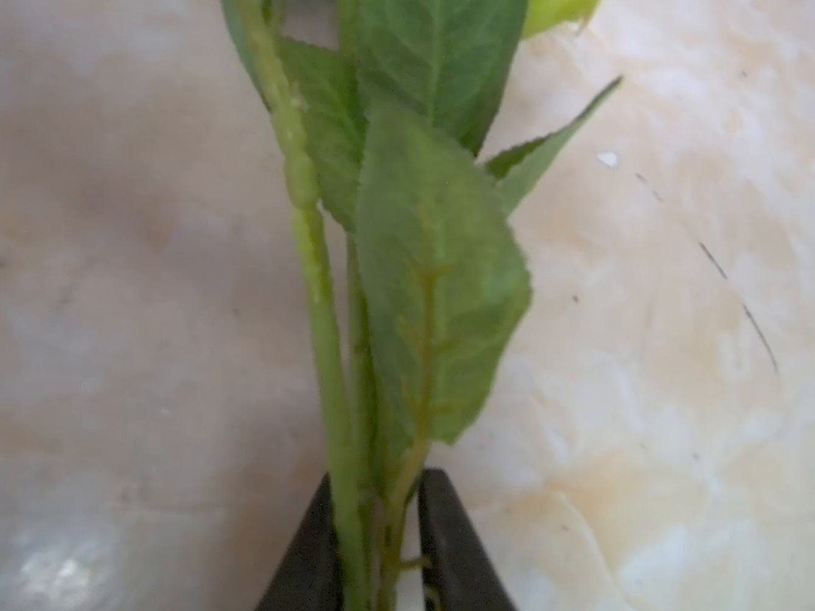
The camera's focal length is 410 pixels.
Laterally, the green leaf at 443,10 lies away from the gripper tips by 0.011 m right.
Looking down the gripper's axis, the fingertips are behind the green leaf at 443,10 by 0.023 m.
From the wrist cam's viewpoint, getting the tool on the green leaf at 443,10 means going up.
